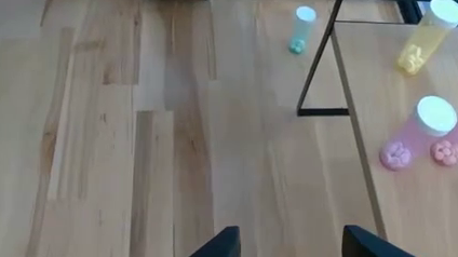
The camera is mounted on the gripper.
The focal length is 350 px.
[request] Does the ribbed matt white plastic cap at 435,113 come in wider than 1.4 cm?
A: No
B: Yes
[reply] B
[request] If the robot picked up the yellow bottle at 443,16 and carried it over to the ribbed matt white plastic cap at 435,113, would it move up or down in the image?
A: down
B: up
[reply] A
